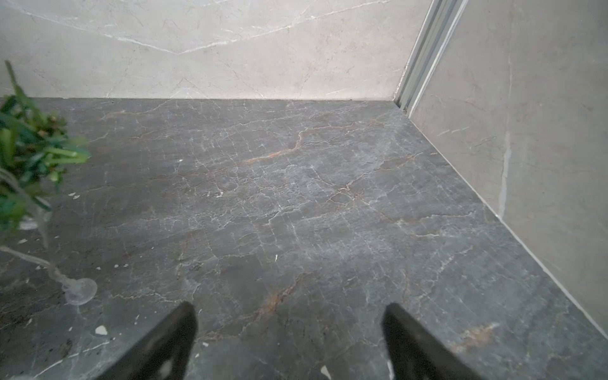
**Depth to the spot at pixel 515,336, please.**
Looking through the camera, the spot at pixel 515,336 is about 17.1 cm away.

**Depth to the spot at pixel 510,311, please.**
Looking through the camera, the spot at pixel 510,311 is about 18.3 cm away.

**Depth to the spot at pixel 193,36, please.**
Looking through the camera, the spot at pixel 193,36 is about 33.6 cm away.

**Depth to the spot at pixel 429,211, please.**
Looking through the camera, the spot at pixel 429,211 is about 25.0 cm away.

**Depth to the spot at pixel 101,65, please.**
Looking through the camera, the spot at pixel 101,65 is about 34.5 cm away.

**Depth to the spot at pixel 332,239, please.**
Looking through the camera, the spot at pixel 332,239 is about 21.4 cm away.

